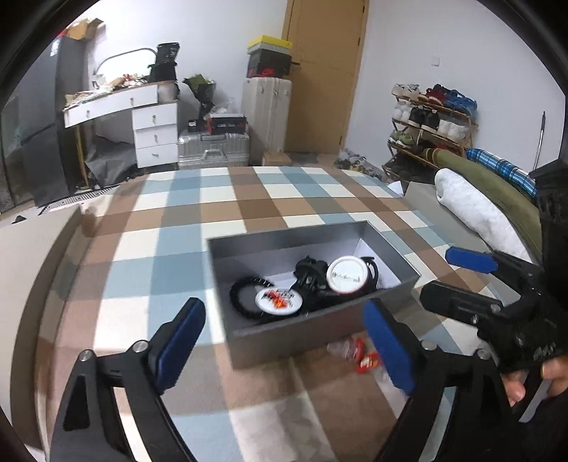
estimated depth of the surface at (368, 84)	66.3 inches
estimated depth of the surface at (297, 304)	7.5 inches
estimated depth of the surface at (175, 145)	52.4 inches
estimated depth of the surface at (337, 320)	6.1 inches
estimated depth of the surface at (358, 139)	80.9 inches
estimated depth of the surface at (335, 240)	9.6 inches
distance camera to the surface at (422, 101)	39.9 inches
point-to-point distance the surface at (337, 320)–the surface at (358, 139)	92.5 inches
